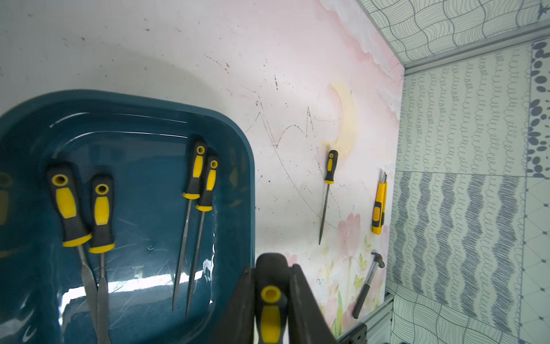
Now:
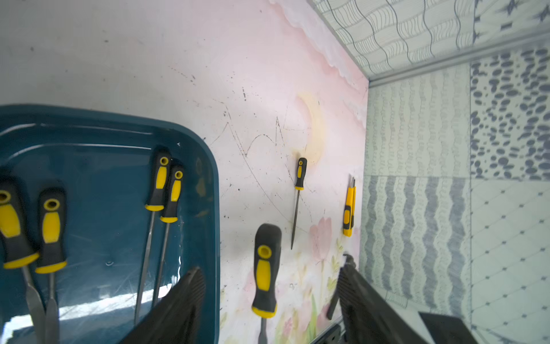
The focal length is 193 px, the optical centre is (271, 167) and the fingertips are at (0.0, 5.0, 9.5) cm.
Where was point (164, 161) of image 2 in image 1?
[201, 150]
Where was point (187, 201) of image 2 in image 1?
[221, 191]
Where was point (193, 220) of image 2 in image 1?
[226, 210]
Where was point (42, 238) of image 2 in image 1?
[94, 221]
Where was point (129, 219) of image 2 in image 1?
[168, 206]
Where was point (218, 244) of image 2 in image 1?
[253, 235]
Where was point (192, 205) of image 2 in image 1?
[226, 195]
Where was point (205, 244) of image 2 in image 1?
[237, 234]
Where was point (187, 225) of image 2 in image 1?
[221, 215]
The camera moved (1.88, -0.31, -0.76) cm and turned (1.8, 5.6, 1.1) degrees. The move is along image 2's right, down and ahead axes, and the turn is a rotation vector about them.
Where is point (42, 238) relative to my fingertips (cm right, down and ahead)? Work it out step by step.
In image 1: (94, 221)
Lens distortion: small
Corrected for the turn = (94, 221) rotated by (-1.8, -5.6, -1.1) degrees = (55, 238)
Shift in x = 55 − 42 = 13 px
Pixels from centre = 55 − 271 = -216 px
Depth = (focal length × move right − pixels from centre × move ahead) ÷ shift = (193 × 1.88 − (-216) × (-0.76)) ÷ 13 = (362.84 − 164.16) ÷ 13 = 198.68 ÷ 13 = 15.3 cm
Right of the camera ≈ -18.2 cm
Down from the camera ≈ 5.3 cm
Offset = (right, down, depth) − fingertips = (-18.2, 5.3, 15.3) − (0.0, 5.0, 9.5) = (-18.2, 0.3, 5.8) cm
Between the fingers? no
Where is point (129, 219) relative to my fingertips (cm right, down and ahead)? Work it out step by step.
In image 1: (168, 206)
Lens distortion: small
Corrected for the turn = (168, 206) rotated by (-1.8, -5.6, -1.1) degrees = (142, 217)
Shift in x = 142 − 129 = 13 px
Pixels from centre = 142 − 271 = -129 px
Depth = (focal length × move right − pixels from centre × move ahead) ÷ shift = (193 × 1.88 − (-129) × (-0.76)) ÷ 13 = (362.84 − 98.04) ÷ 13 = 264.8 ÷ 13 = 20.4 cm
Right of the camera ≈ -14.9 cm
Down from the camera ≈ 5.1 cm
Offset = (right, down, depth) − fingertips = (-14.9, 5.1, 20.4) − (0.0, 5.0, 9.5) = (-14.9, 0.1, 10.9) cm
Between the fingers? no
